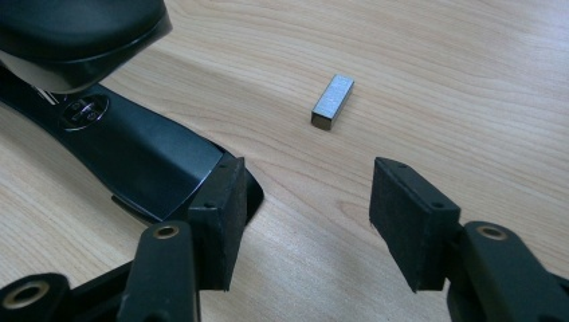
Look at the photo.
Width-wise, the small grey metal block comes in at 0.013 m.
The camera's distance to the small grey metal block comes out to 0.163 m.
